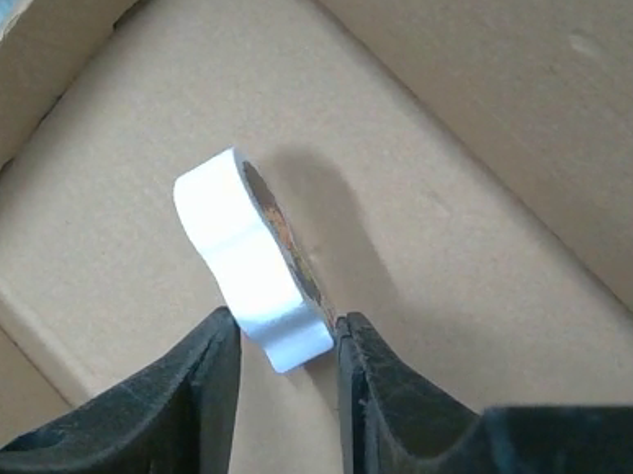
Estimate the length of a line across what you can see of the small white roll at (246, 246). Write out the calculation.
True size ≈ 4.9 cm
Edges: (203, 164), (307, 360)
Size in the image = sqrt((307 - 203)^2 + (360 - 164)^2) = 222 px
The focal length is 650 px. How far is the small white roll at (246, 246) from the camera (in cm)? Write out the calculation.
Distance from the camera = focal length * true size / size in the image = 650 * 4.9 / 222 = 14.3 cm
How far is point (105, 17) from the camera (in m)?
0.16
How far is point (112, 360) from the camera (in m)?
0.18
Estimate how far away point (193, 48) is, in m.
0.17
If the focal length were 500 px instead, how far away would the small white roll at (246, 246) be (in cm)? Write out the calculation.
Distance from the camera = focal length * true size / size in the image = 500 * 4.9 / 222 = 11.0 cm
